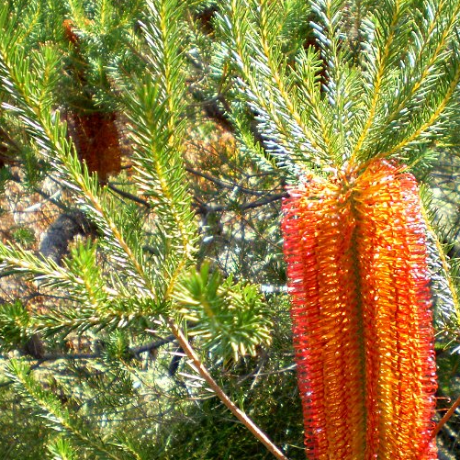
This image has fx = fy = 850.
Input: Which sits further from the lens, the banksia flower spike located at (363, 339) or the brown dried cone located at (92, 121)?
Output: The brown dried cone is further away.
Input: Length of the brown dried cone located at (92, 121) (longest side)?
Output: I make the brown dried cone located at (92, 121) about 15.7 centimeters.
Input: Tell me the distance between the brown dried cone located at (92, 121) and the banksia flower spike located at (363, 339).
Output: My estimate is 53.4 centimeters.
